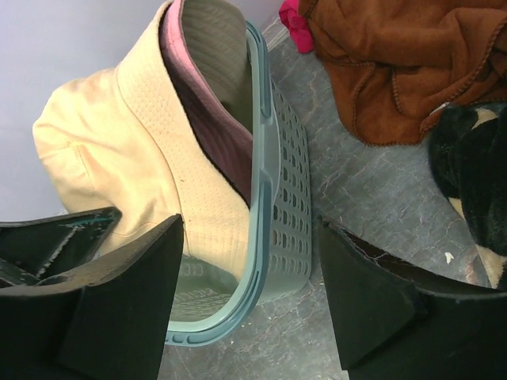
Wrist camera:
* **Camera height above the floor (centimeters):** 36
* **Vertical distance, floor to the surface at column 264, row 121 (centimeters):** 16
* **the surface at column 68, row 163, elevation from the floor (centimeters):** 24
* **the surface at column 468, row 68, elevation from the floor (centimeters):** 4
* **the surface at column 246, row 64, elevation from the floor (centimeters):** 17
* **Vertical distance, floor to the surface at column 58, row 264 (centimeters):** 23
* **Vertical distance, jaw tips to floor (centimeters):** 23
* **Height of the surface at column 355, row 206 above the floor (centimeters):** 0
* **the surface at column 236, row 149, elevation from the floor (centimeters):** 18
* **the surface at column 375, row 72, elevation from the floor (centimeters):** 3
